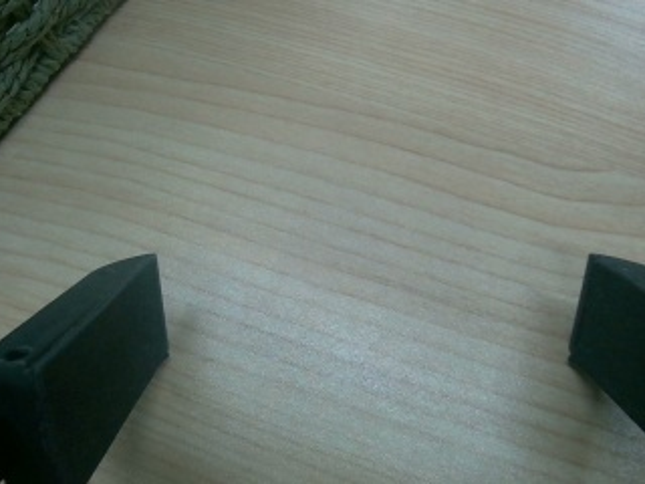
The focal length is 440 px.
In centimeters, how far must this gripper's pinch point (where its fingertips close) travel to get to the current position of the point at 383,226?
1.1

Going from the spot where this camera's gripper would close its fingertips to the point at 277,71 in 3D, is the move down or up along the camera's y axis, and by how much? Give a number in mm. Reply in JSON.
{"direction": "up", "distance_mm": 60}

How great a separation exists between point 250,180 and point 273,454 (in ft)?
0.222

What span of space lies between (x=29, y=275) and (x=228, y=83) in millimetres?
77

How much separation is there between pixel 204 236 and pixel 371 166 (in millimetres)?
48

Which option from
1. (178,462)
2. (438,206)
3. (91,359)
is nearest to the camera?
(91,359)

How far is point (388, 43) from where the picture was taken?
0.467 feet

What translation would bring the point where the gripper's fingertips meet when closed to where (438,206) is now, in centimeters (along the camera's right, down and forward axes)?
(2.0, -1.6, 0.2)

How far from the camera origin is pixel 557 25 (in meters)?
0.146

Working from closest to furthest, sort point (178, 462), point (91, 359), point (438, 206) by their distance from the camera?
1. point (91, 359)
2. point (178, 462)
3. point (438, 206)

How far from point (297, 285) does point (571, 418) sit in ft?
0.217

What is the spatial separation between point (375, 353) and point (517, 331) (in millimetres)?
33

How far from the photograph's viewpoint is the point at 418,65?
0.138 m

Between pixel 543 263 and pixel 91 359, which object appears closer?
pixel 91 359

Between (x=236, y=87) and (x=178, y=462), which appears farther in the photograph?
(x=236, y=87)

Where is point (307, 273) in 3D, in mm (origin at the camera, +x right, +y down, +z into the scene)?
(-4, 8, 107)

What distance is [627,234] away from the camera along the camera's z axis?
0.362 ft

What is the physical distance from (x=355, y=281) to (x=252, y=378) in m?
0.032

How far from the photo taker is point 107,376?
0.067 meters

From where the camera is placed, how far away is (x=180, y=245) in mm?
111

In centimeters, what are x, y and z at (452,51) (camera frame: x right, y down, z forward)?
(4.2, -6.2, 14.0)

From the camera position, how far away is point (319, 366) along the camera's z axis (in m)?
0.097

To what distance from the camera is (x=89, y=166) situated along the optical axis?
0.122 meters

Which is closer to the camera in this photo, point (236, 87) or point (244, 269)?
point (244, 269)

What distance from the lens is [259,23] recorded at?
0.148 m

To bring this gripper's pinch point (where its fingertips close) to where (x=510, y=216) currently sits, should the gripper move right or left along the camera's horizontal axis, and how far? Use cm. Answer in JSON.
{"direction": "right", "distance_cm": 3.8}

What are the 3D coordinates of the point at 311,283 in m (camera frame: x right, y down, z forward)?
(-0.003, 0.010, 0.106)
